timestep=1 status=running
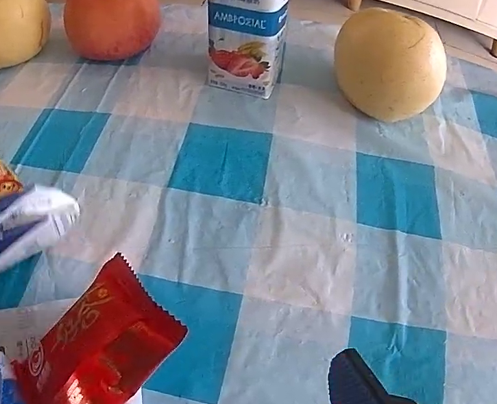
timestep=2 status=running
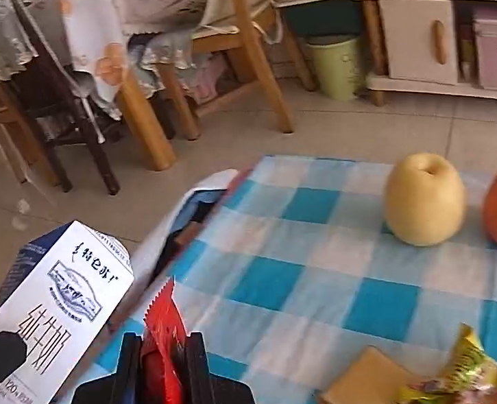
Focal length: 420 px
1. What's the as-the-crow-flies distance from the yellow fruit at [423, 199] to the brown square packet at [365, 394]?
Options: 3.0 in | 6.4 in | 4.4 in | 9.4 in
6.4 in
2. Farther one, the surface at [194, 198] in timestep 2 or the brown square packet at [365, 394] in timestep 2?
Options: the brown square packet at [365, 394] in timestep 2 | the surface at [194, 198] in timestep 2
the surface at [194, 198] in timestep 2
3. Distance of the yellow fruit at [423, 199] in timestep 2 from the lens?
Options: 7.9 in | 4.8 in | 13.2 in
13.2 in
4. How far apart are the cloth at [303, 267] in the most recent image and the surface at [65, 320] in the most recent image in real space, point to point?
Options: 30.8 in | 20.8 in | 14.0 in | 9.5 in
9.5 in
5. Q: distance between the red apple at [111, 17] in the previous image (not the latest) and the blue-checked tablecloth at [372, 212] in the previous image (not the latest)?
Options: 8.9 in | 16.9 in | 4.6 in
8.9 in
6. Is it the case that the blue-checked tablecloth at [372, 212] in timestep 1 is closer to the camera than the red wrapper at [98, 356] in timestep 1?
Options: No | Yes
No
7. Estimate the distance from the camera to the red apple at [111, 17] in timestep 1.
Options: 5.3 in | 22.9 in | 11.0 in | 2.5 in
11.0 in
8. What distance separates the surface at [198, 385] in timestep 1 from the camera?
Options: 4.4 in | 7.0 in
7.0 in
